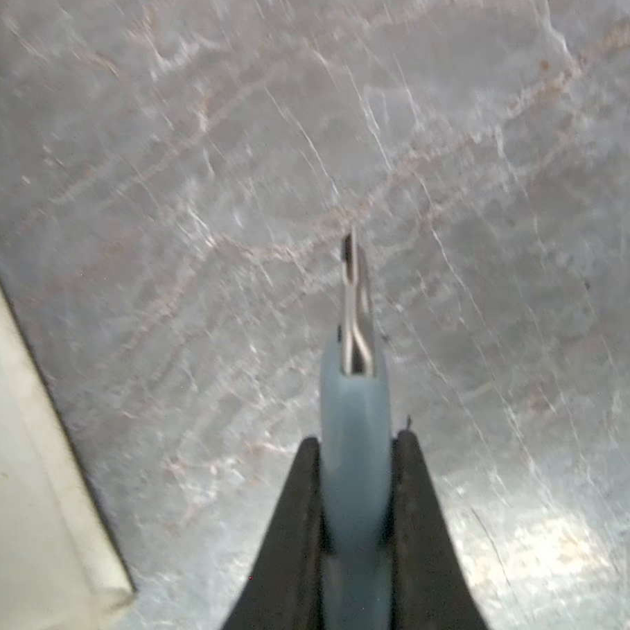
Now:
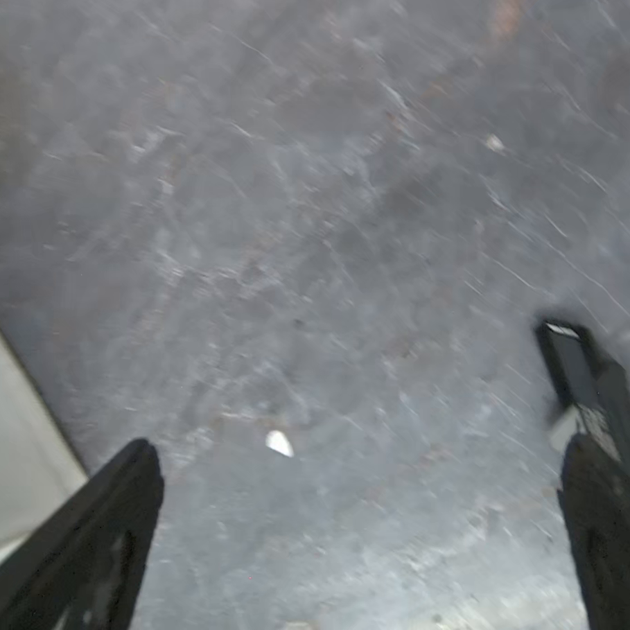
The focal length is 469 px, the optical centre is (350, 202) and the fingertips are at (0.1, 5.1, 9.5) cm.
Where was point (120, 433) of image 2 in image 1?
[115, 446]
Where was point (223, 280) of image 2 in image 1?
[277, 262]
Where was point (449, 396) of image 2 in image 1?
[601, 474]
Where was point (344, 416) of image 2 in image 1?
[440, 475]
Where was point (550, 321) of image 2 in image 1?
out of view
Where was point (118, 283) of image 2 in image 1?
[123, 244]
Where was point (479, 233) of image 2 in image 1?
out of view
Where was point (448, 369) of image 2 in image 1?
[602, 436]
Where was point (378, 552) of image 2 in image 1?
out of view
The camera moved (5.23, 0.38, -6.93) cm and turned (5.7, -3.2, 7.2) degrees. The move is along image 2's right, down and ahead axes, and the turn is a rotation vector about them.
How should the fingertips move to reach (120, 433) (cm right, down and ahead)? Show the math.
Match in image 1: (115, 446)
Lens distortion: small
With the camera's turn undone = (115, 446) rotated by (-5.7, 3.2, -7.2) degrees = (170, 529)
Shift in y = 529 − 433 = 96 px
Pixels from centre = 529 − 202 = 327 px
Depth = (focal length × move down − pixels from centre × move ahead) / shift = (469 × 0.38 − 327 × (-6.93)) / 96 = (178.22 − (-2266.11)) / 96 = 2444.33 / 96 = 25.5 cm
Right of the camera ≈ -12.6 cm
Down from the camera ≈ 11.8 cm
Offset = (right, down, depth) − fingertips = (-12.6, 11.8, 25.5) − (0.1, 5.1, 9.5) = (-12.7, 6.7, 16.0) cm
Would closing now pinch that exact spot? no
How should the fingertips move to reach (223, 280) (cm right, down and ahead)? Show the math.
Match in image 1: (277, 262)
Lens distortion: small
With the camera's turn undone = (277, 262) rotated by (-5.7, 3.2, -7.2) degrees = (314, 317)
Shift in x = 314 − 223 = 91 px
Pixels from centre = 314 − 350 = -36 px
Depth = (focal length × move right − pixels from centre × move ahead) / shift = (469 × 5.23 − (-36) × (-6.93)) / 91 = (2452.87 − 249.48) / 91 = 2203.39 / 91 = 24.2 cm
Right of the camera ≈ -6.6 cm
Down from the camera ≈ 3.7 cm
Offset = (right, down, depth) − fingertips = (-6.6, 3.7, 24.2) − (0.1, 5.1, 9.5) = (-6.7, -1.4, 14.7) cm
Would closing now pinch that exact spot? no
